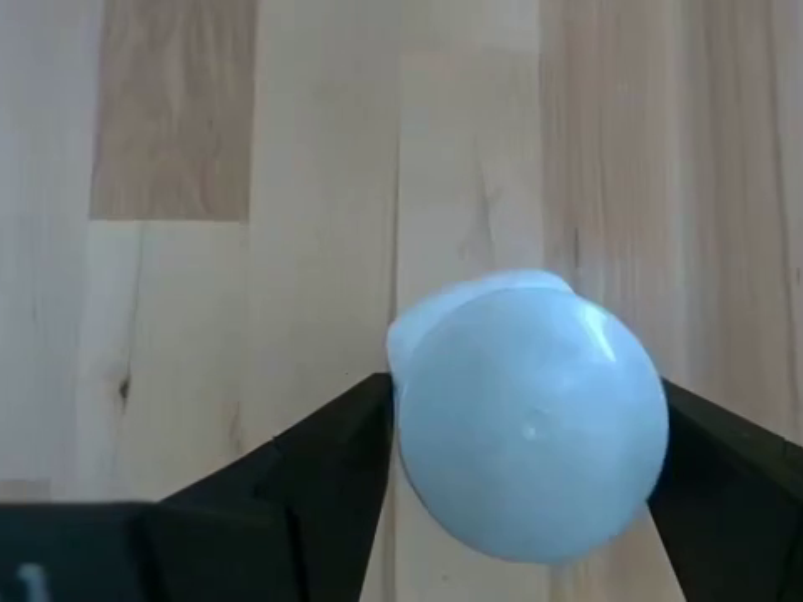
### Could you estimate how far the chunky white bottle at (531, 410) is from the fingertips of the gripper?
3.5 cm

